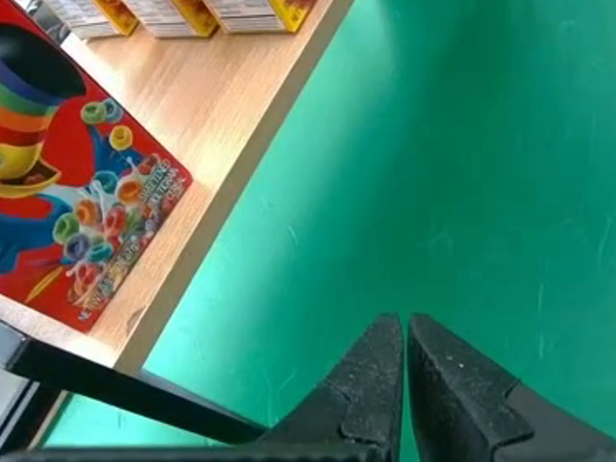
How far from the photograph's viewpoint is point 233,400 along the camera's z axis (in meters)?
0.334

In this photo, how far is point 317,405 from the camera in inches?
2.65

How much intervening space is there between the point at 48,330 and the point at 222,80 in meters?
0.127

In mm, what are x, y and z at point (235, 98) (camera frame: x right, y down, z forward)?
(-31, -57, 235)

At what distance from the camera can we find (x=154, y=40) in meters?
0.294

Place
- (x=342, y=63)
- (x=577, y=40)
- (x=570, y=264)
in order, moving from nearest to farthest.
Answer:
(x=570, y=264)
(x=577, y=40)
(x=342, y=63)

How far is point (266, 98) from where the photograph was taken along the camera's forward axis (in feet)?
0.741

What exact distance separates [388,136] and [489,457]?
0.345 meters

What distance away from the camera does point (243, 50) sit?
0.822ft

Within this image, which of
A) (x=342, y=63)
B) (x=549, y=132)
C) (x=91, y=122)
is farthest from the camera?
(x=342, y=63)

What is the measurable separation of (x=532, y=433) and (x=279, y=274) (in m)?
0.312

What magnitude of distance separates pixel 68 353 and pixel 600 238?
25.9 centimetres

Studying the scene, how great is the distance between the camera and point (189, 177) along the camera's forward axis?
0.712 feet

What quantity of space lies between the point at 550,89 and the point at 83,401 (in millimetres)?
386

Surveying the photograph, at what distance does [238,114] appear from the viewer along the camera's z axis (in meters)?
0.228

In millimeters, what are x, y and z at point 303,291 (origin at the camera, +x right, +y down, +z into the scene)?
(-2, 39, 351)

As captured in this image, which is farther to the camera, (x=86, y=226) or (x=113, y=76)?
(x=113, y=76)

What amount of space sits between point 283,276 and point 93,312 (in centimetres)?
17.5

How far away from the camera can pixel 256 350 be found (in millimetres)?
344

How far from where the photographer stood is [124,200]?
0.198 meters

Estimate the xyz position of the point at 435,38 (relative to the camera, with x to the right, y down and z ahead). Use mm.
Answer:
(100, -151, 416)

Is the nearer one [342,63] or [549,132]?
[549,132]

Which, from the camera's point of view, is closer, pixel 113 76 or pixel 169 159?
pixel 169 159
